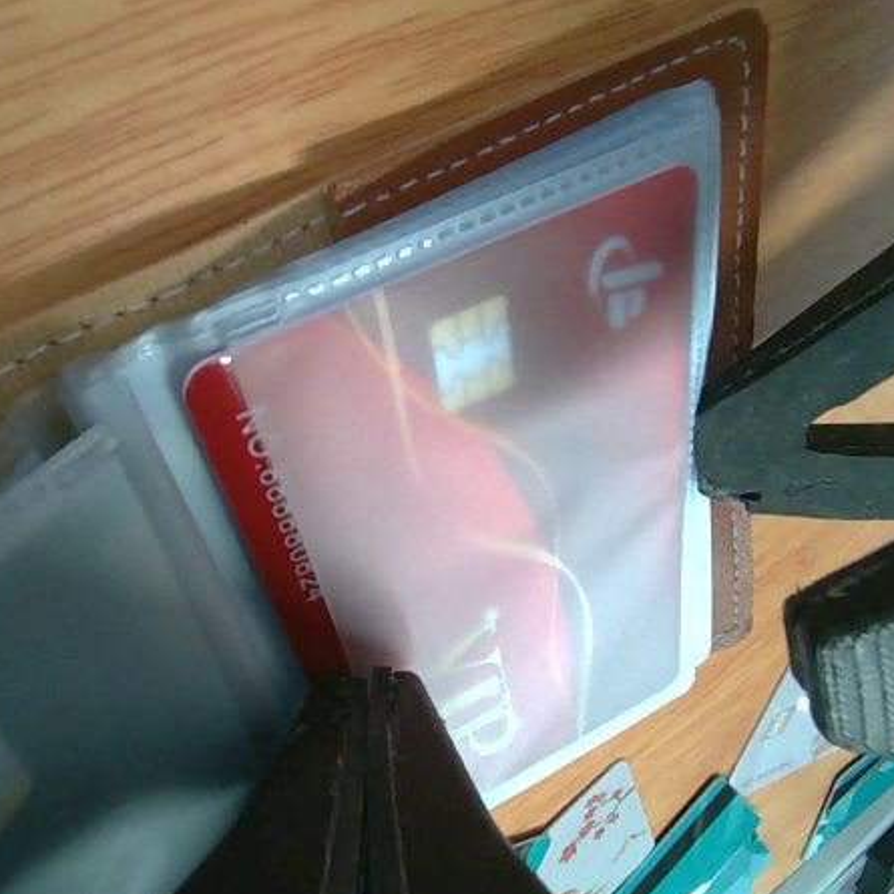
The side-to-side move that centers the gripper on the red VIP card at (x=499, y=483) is 0.6 inches right.
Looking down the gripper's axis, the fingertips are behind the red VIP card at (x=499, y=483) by 0.2 inches.
